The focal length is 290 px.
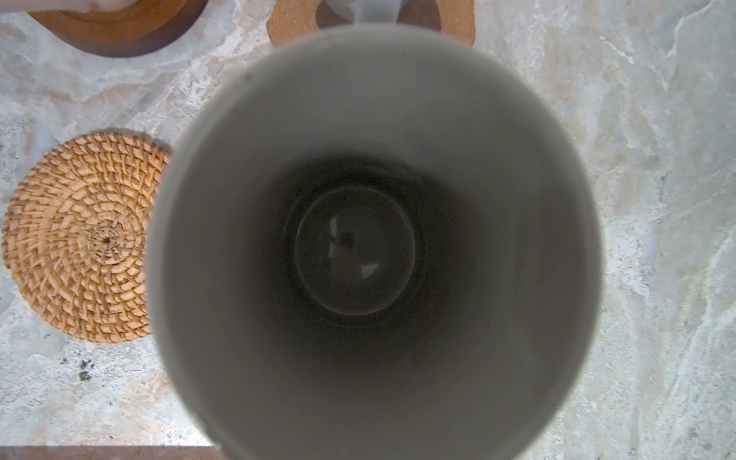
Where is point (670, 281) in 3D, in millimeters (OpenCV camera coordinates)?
(192, 31, 192)

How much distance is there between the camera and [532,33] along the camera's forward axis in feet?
0.625

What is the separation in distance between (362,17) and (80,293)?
0.191 metres

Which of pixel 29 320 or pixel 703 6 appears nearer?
pixel 29 320

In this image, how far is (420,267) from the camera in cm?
15.5

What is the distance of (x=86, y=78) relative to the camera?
0.165 metres

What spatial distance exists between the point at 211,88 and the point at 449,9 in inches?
5.69

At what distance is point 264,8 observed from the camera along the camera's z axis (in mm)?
176

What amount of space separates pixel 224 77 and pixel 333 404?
17.4 cm

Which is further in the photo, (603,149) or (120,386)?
(603,149)

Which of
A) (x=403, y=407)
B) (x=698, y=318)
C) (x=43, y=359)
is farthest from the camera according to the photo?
(x=698, y=318)

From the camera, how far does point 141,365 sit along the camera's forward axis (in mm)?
159

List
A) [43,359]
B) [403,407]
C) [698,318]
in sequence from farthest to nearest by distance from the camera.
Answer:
[698,318] > [43,359] > [403,407]

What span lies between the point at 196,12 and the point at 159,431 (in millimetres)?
224

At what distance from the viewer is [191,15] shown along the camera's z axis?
0.549 feet

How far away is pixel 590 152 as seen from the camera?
0.191 m

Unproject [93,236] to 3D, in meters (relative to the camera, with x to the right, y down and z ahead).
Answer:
(-0.151, 0.003, 0.157)

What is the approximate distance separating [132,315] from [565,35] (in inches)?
11.77

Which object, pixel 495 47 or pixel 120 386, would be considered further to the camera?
pixel 495 47

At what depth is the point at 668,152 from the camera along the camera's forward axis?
0.641ft

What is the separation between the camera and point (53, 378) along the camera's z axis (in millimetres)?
155

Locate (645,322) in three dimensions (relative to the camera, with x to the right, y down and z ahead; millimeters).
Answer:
(176, 55, 189)

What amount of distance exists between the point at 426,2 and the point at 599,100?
121mm
